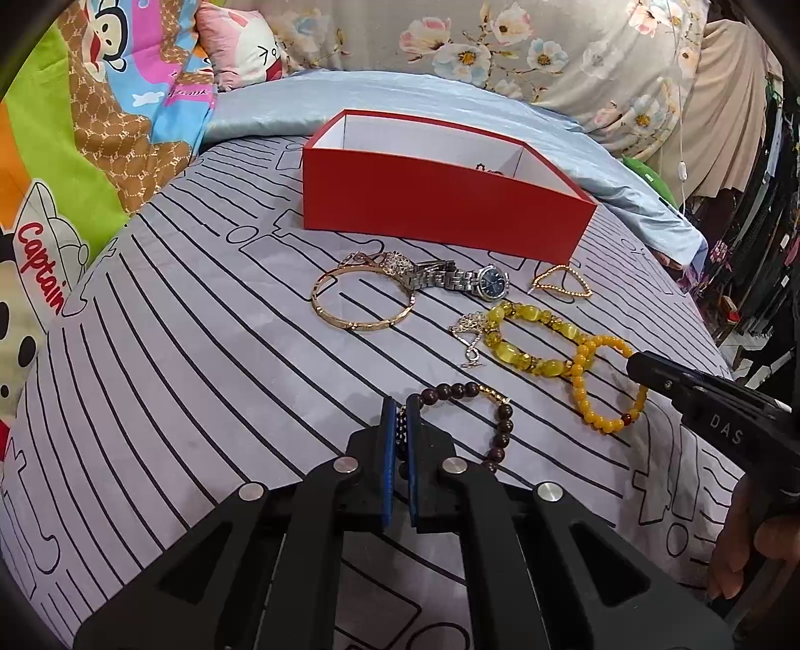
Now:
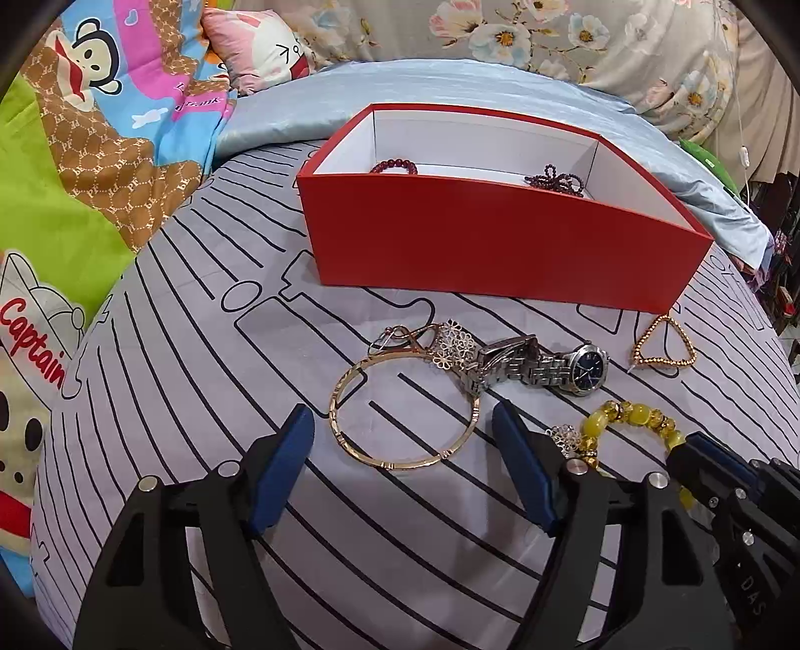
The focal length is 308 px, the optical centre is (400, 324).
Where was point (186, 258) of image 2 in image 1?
[190, 211]
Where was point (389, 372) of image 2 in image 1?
[353, 278]
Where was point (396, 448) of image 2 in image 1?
[358, 317]
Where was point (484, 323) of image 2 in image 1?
[419, 255]
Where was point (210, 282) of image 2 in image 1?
[214, 226]
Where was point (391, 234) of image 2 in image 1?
[359, 191]
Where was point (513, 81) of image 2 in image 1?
[468, 97]
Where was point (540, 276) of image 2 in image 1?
[458, 226]
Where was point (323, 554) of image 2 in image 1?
[305, 387]
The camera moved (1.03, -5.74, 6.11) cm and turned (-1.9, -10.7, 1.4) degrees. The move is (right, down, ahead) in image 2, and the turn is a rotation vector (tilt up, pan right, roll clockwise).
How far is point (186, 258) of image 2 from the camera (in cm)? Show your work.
In image 1: (190, 211)
Lens distortion: too large to triangulate
Estimated depth ≈ 18.8 cm
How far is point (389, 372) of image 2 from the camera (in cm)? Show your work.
In image 1: (353, 278)
Lens distortion: small
Without the rotation = (353, 278) rotated by (1.9, 10.7, -1.4) degrees = (410, 269)
Parallax in y = 269 - 372 = -103 px
Pixels from centre = 269 - 324 = -55 px
Depth = (focal length · move down - pixels from centre · move ahead) / parallax = (308 · (-5.74) - (-55) · 6.11) / (-103) = (-1767.92 - (-336.05)) / (-103) = -1431.87 / (-103) = 13.9 cm
